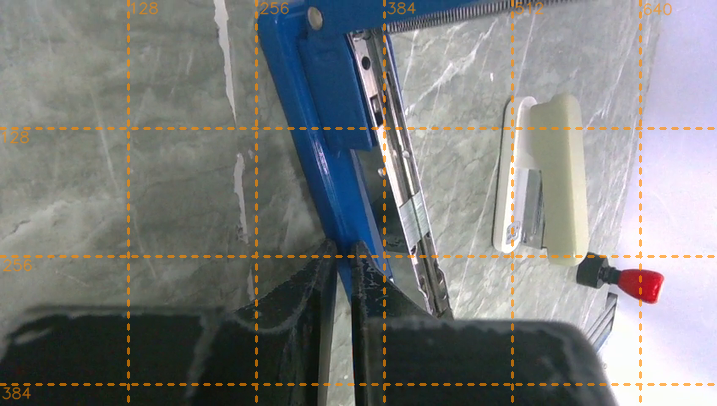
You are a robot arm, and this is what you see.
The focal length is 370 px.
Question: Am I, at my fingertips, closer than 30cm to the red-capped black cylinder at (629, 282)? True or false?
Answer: false

